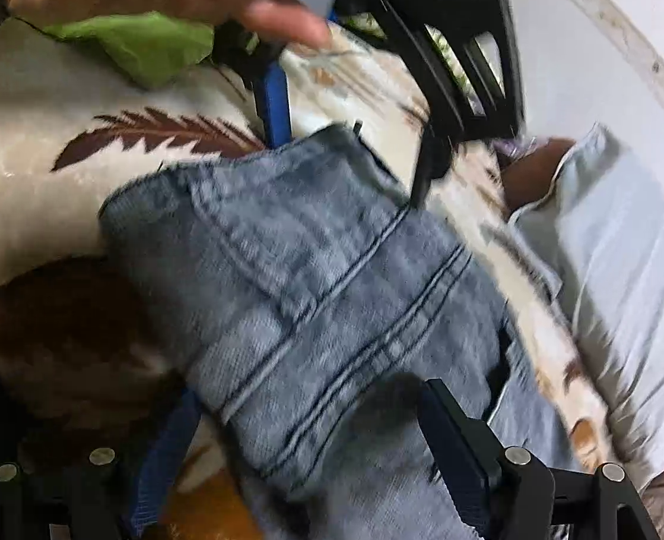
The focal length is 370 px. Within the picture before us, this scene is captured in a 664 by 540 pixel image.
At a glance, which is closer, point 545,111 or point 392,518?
point 392,518

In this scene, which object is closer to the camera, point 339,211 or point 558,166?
point 339,211

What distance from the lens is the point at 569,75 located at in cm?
68.0

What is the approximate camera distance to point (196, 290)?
0.095 m

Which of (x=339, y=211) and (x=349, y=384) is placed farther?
(x=339, y=211)

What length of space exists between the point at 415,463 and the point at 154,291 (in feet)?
0.336

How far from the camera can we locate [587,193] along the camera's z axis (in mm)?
455

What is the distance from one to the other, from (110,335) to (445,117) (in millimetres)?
153

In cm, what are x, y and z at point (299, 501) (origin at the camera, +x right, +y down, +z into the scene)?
(-0.9, 7.2, 9.7)

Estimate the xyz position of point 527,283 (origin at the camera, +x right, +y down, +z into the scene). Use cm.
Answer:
(25.7, 1.5, 43.1)

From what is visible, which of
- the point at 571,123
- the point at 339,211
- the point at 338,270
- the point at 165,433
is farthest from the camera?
the point at 571,123

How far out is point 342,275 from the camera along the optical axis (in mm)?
135

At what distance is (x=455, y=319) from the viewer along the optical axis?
0.156 metres

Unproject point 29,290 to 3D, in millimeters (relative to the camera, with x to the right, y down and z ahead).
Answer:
(-103, 6, 93)

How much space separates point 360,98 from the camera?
13.62 inches

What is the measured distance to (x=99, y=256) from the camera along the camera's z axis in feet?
0.363

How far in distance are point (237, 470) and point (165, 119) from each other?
0.520 ft

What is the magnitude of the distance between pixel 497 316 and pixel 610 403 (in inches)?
20.06

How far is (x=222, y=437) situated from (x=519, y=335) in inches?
6.81

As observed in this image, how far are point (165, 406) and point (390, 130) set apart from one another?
1.091ft

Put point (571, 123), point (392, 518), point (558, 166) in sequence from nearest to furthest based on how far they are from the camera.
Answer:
point (392, 518), point (558, 166), point (571, 123)

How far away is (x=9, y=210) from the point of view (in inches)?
3.68

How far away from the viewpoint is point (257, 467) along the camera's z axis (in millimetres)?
94
